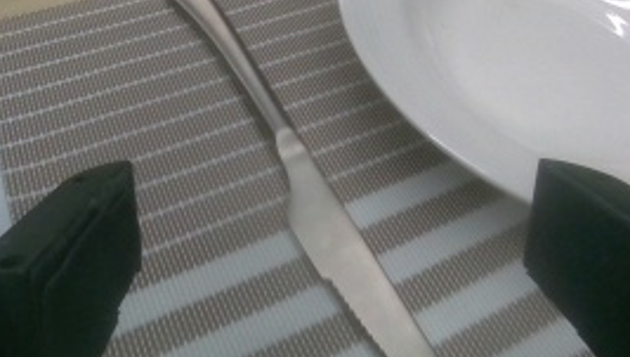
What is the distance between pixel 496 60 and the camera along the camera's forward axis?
231 mm

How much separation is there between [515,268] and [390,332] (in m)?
0.053

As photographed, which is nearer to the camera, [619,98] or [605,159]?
[605,159]

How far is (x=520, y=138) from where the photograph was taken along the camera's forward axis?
208mm

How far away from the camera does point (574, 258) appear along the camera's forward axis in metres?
0.089

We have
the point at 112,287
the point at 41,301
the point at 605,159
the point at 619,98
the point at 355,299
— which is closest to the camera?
the point at 41,301

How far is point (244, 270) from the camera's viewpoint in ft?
0.564

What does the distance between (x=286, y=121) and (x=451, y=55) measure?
82mm

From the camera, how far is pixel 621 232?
0.079 meters

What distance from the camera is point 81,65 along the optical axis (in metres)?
0.212

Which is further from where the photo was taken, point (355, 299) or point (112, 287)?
point (355, 299)

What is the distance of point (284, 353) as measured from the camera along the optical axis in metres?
0.160

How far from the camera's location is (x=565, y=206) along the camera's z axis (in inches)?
3.58

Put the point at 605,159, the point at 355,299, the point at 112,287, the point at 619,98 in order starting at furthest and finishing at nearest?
the point at 619,98
the point at 605,159
the point at 355,299
the point at 112,287

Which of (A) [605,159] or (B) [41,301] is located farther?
(A) [605,159]

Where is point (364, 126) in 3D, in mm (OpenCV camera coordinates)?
(20, -21, 211)

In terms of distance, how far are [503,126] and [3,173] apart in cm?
19.3

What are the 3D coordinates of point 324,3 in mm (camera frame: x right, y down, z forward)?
(4, -86, 248)

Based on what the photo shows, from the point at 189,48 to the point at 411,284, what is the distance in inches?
5.39

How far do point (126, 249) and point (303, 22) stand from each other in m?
0.176

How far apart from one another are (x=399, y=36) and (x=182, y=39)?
0.096m

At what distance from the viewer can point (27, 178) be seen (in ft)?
0.591

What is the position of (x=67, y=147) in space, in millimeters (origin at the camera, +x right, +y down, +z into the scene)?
(-95, -12, 189)
